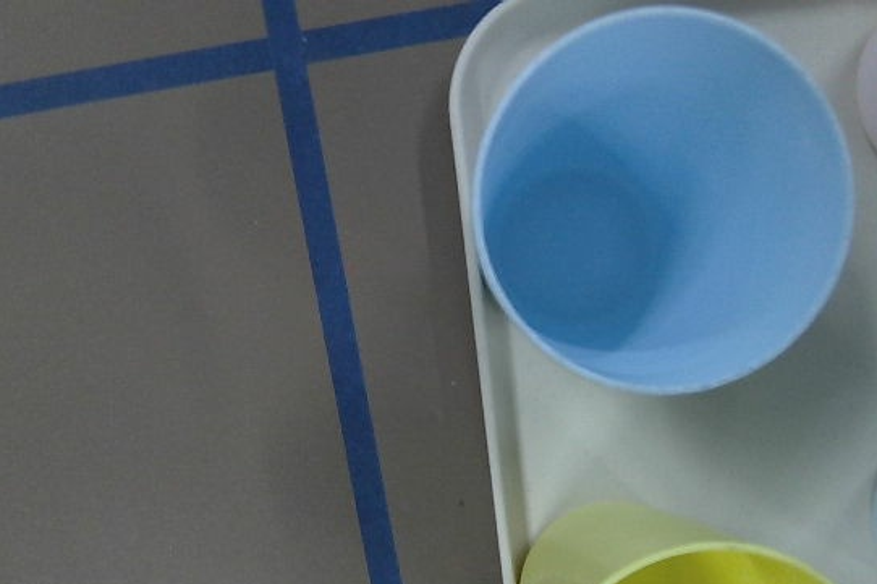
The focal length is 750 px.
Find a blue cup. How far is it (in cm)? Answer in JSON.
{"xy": [665, 198], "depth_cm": 21.4}
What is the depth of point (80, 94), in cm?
22.6
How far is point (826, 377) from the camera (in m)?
0.233
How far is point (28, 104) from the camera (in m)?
0.226
